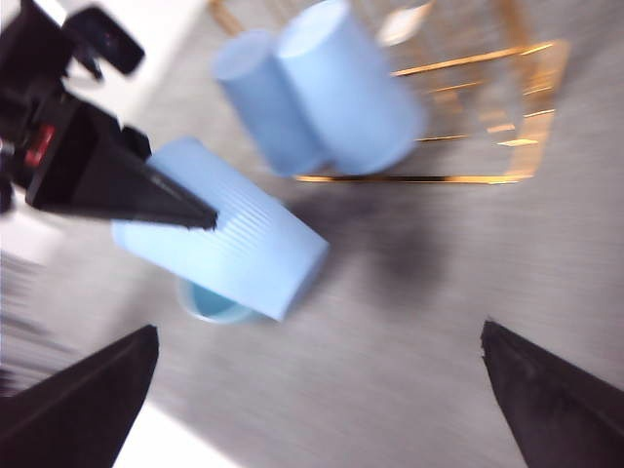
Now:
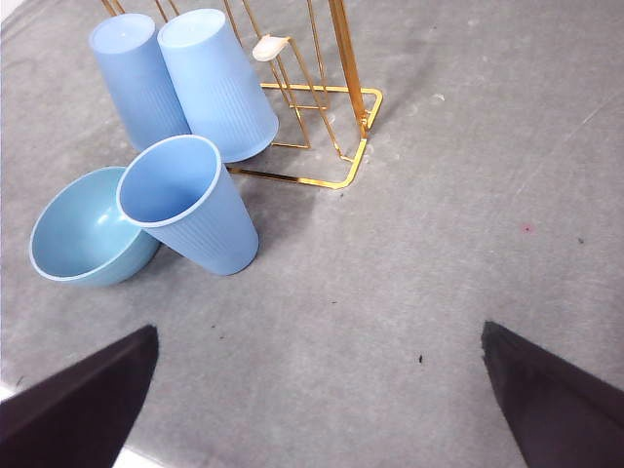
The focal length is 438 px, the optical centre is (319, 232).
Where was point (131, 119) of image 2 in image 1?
[263, 143]
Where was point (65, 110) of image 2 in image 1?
[213, 142]
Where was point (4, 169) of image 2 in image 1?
hidden
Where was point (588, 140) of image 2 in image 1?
out of view
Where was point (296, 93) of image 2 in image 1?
[441, 72]
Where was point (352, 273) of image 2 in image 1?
[549, 299]
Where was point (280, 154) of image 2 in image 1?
[430, 150]
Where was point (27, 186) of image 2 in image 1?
hidden
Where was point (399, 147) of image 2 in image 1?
[596, 114]
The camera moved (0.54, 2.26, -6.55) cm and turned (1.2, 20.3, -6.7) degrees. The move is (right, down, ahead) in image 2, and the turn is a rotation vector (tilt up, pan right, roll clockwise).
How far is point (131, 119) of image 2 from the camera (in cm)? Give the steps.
In image 1: (263, 143)
Lens distortion: small
With the camera's turn undone = (263, 143) rotated by (-1.2, -20.3, 6.7) degrees = (103, 127)
Shift in x = 103 - 131 = -28 px
Pixels from centre = 103 - 319 = -216 px
Depth = (focal length × move right - pixels from centre × move ahead) / shift = (438 × 0.54 - (-216) × (-6.55)) / (-28) = (236.52 - 1414.8) / (-28) = -1178.28 / (-28) = 42.1 cm
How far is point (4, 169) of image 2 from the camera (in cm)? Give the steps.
In image 1: hidden, so can't triangulate
Depth ≈ 56.3 cm
